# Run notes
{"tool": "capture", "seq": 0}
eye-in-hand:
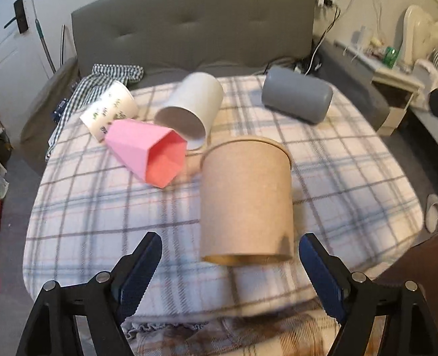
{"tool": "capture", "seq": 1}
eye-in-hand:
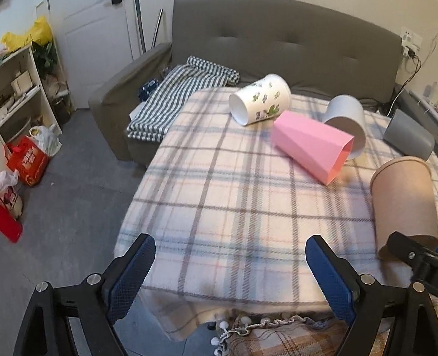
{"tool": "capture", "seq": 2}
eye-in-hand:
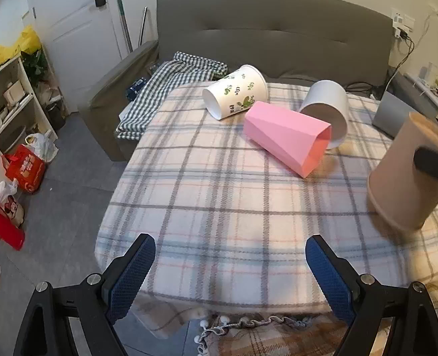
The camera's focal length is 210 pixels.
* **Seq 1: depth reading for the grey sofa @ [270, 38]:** 74.4 centimetres
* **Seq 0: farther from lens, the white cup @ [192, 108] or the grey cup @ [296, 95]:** the grey cup
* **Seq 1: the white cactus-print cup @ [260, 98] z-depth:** 27.5 centimetres
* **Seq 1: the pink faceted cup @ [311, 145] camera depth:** 21.1 centimetres
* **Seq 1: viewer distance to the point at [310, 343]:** 11.5 centimetres
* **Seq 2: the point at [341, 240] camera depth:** 17.0 centimetres
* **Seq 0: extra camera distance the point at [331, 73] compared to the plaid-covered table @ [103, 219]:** 48.6 centimetres
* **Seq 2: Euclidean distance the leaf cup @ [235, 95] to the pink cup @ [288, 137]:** 11.0 centimetres
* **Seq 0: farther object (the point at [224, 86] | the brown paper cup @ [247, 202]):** the point at [224, 86]
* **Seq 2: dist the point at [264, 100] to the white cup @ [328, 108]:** 10.8 centimetres
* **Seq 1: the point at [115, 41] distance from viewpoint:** 98.9 centimetres
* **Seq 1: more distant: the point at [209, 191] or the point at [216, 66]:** the point at [216, 66]
